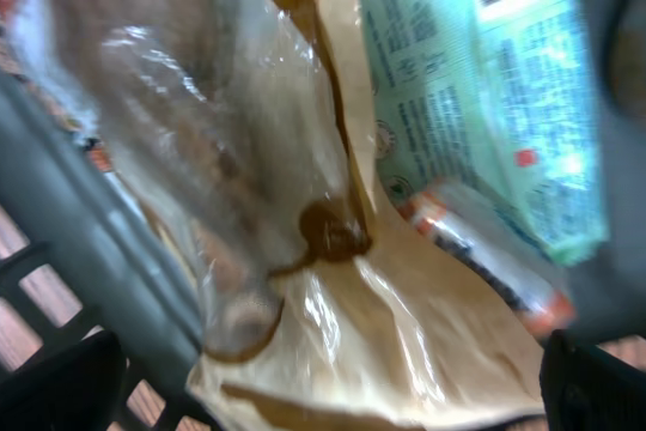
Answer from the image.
**Question:** Can you tell how far the pale green packet at (x=481, y=61) is from the camera?
**Answer:** Its depth is about 110 mm.

**Question:** Which direction along the image's vertical axis must the gripper shift to point at the pale green packet at (x=481, y=61)?
**Answer:** Should be up.

**Question:** The pale green packet at (x=481, y=61) — left of the gripper or not? Answer yes or no.
**Answer:** No

